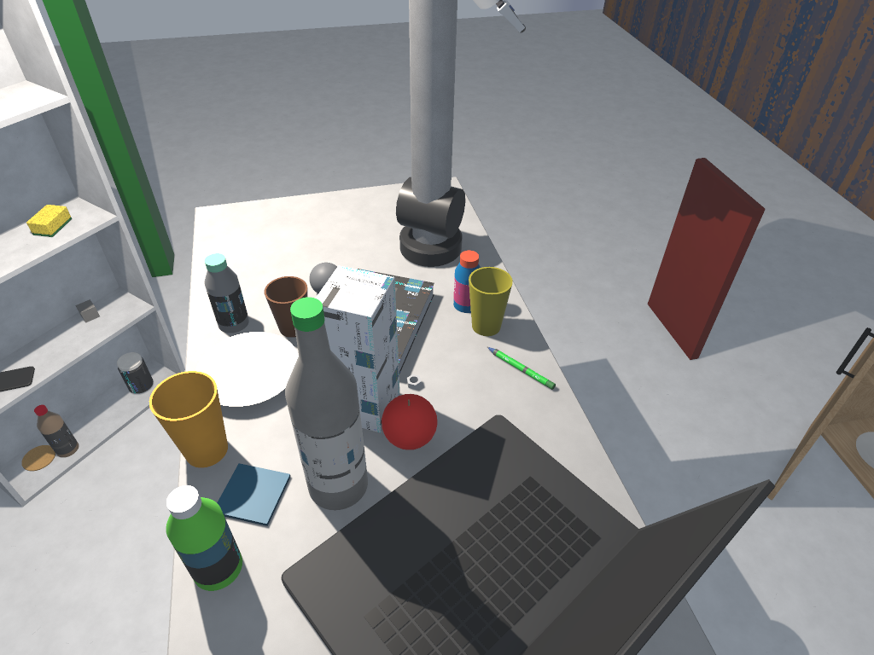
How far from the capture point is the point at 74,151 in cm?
151.7

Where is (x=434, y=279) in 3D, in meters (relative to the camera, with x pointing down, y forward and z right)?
(-0.086, 1.081, -0.004)

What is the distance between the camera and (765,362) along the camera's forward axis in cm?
214.3

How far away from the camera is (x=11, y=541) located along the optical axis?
1624 mm

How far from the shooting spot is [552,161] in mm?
3184

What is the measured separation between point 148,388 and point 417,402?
4.975 feet

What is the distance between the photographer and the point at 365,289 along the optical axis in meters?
0.720

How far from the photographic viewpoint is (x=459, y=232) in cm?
112.6

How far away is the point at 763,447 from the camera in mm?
1880

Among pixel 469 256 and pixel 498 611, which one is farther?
pixel 469 256

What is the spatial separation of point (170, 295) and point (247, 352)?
63.85 inches

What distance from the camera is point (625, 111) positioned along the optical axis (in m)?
3.648

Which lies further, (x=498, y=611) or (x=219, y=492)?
(x=219, y=492)

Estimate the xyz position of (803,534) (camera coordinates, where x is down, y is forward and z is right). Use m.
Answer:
(0.570, 1.671, 1.010)

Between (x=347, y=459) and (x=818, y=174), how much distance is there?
3.286 m

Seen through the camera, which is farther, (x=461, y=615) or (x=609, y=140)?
(x=609, y=140)

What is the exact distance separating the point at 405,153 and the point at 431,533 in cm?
277.1
